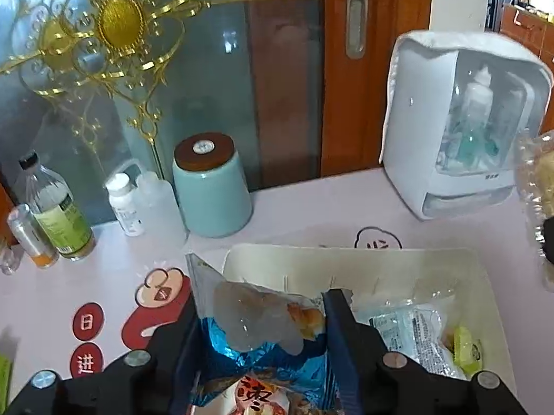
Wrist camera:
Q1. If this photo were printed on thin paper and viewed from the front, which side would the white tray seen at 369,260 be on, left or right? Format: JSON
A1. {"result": "right"}

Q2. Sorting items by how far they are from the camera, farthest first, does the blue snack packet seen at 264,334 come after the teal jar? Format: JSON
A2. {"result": "yes"}

